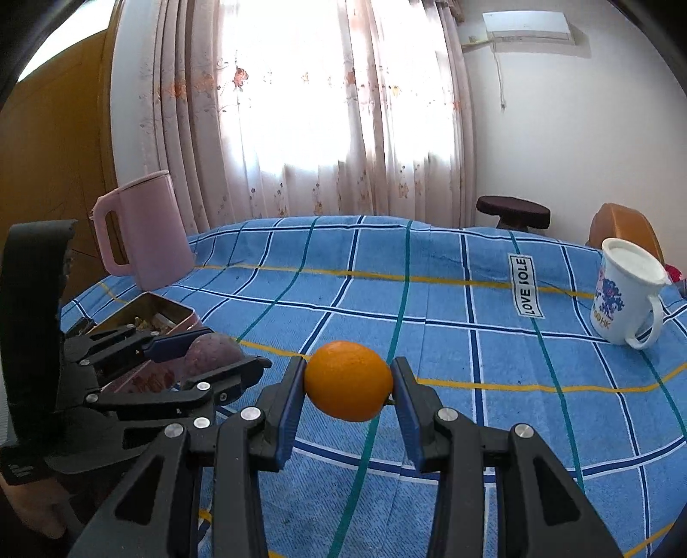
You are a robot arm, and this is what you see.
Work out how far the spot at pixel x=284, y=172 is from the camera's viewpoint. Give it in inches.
44.8 inches.

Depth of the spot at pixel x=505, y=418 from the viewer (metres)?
Its depth is about 0.148 metres.

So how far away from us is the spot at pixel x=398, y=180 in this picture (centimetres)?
That's 154.5 centimetres.

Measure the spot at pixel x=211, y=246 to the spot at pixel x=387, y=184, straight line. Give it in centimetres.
My estimate is 123.9 centimetres.

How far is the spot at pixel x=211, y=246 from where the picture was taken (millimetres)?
About 489 millimetres from the camera.

